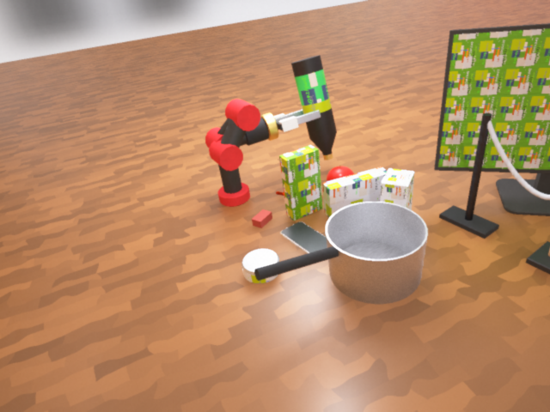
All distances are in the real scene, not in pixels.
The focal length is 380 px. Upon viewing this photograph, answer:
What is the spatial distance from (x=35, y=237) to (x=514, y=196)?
1.318 meters

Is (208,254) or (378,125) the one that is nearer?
(208,254)

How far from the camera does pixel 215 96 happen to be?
84.29 inches

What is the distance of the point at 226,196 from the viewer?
1.114 metres

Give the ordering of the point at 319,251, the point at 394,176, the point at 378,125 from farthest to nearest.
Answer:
the point at 378,125
the point at 394,176
the point at 319,251

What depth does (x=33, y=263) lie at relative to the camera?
1.011m

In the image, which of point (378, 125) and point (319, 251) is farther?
point (378, 125)

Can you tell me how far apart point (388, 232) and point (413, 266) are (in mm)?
168

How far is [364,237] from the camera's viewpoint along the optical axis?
902 mm

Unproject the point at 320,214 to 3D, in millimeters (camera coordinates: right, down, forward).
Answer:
(123, 22, 1042)

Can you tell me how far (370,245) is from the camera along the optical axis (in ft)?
2.946

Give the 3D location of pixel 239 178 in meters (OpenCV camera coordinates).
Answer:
(-0.102, -0.081, 1.118)

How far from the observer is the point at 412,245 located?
833 mm

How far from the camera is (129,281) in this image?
90.3 centimetres

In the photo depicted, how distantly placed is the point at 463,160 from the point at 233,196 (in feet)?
2.055

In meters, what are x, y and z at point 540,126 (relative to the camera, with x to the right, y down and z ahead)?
(0.621, -0.186, 0.885)

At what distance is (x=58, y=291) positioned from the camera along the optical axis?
2.972 ft

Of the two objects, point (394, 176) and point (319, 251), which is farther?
point (394, 176)

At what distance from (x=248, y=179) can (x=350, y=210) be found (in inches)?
19.15

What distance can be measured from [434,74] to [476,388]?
1.815 meters

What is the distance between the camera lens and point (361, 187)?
989 millimetres

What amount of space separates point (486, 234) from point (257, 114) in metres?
0.641

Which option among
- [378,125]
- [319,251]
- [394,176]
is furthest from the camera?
[378,125]
